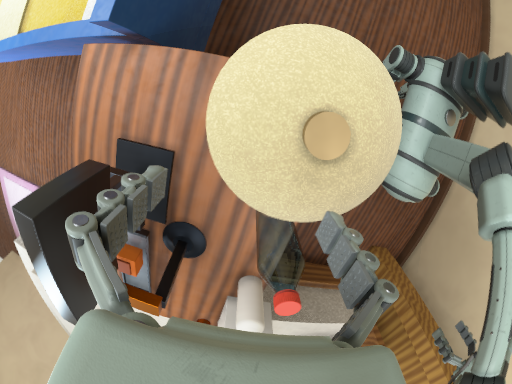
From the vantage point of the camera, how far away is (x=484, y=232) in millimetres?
188

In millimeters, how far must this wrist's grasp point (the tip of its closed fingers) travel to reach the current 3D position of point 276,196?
61

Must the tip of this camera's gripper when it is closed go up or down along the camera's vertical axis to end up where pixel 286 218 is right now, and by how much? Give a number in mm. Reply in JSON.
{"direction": "down", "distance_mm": 21}

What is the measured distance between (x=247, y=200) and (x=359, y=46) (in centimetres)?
19.5

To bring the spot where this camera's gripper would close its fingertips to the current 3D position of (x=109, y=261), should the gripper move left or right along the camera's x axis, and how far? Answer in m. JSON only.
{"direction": "left", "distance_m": 0.043}

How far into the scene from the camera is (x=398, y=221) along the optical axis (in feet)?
4.651

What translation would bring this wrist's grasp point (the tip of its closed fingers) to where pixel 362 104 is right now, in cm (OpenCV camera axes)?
(9.7, -8.3, 0.8)

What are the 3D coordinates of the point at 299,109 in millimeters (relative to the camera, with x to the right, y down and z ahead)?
(35, -66, 160)

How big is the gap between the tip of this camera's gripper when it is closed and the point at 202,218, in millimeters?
356

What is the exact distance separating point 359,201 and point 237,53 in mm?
200

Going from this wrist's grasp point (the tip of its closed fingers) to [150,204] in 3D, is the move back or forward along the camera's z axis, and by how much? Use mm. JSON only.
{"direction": "back", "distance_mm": 28}

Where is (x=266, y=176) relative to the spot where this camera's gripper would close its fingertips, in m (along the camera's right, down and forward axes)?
(0.016, -0.022, 0.040)

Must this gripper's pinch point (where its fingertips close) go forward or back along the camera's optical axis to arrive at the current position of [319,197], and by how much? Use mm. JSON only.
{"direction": "forward", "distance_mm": 48}

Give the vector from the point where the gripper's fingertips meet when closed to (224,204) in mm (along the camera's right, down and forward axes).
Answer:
(-62, 19, 317)

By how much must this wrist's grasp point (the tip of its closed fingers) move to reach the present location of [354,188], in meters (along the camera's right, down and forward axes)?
(0.104, -0.012, 0.048)

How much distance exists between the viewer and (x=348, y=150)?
0.572 feet

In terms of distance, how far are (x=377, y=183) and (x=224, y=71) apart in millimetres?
197

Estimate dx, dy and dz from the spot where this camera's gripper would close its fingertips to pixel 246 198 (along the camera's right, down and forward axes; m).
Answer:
(-0.003, -0.001, 0.073)

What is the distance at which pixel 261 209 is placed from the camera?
22.9 centimetres

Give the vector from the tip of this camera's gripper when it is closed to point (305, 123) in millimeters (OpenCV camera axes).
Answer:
(47, -63, 15)
